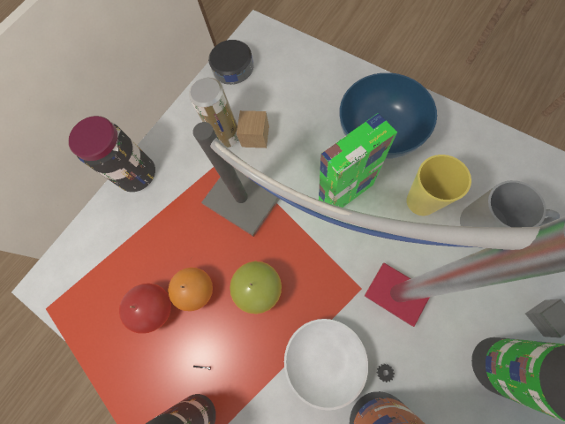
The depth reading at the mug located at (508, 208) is 51.3 centimetres.
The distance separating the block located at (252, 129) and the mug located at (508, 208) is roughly 42.8 centimetres.
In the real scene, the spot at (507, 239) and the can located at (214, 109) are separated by 42.7 centimetres, point to point.
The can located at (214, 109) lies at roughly 50.4 centimetres from the camera.
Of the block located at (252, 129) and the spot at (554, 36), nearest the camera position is the block located at (252, 129).
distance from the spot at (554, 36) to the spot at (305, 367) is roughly 183.3 centimetres
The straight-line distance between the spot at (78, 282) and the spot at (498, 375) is 63.7 centimetres.
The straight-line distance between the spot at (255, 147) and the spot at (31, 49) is 42.2 centimetres.
